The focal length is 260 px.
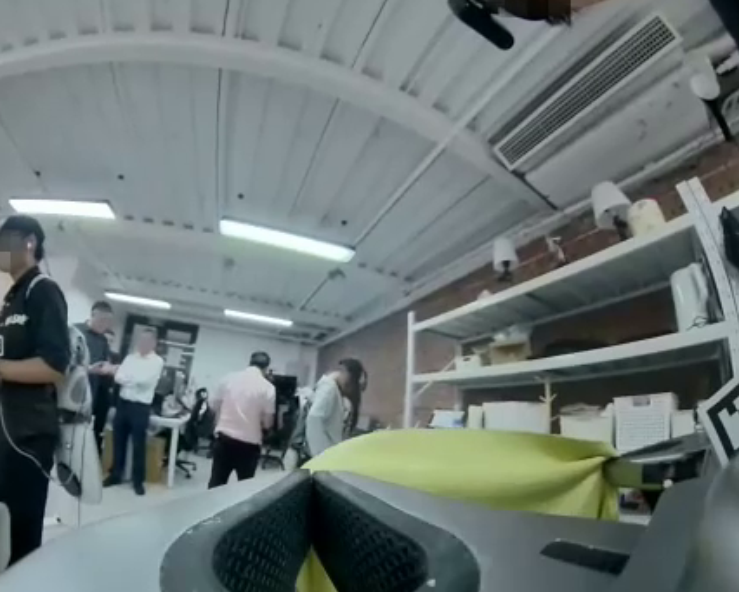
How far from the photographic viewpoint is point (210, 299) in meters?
4.002

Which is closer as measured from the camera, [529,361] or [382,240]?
[529,361]

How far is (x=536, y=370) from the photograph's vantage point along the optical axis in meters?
1.271

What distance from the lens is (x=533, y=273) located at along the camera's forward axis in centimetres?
210.2

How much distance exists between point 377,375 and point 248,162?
9.987ft

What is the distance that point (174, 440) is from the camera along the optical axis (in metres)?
1.910

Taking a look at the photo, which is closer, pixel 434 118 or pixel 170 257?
pixel 434 118

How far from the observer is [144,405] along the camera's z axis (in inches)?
68.99

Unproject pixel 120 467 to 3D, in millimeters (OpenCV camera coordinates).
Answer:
(-2328, 1613, 1429)

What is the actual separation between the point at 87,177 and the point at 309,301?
3550mm

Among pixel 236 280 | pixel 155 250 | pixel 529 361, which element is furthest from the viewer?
pixel 236 280

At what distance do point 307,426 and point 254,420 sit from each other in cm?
48.7

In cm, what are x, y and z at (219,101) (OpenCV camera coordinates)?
(-88.7, -133.0, 137.1)

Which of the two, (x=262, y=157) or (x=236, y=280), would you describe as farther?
(x=236, y=280)

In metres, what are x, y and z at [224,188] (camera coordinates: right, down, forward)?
(-1.238, -1.017, 2.070)

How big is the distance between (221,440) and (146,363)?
1216mm

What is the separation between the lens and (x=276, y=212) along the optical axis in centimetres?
244.9

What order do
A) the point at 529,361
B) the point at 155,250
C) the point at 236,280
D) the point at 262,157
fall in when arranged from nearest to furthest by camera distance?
the point at 529,361, the point at 262,157, the point at 155,250, the point at 236,280

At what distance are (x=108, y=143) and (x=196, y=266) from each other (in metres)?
2.170

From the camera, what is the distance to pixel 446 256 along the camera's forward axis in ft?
10.384

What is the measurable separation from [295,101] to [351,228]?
1.388 m

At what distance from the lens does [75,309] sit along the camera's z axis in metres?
2.443

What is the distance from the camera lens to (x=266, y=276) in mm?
3683
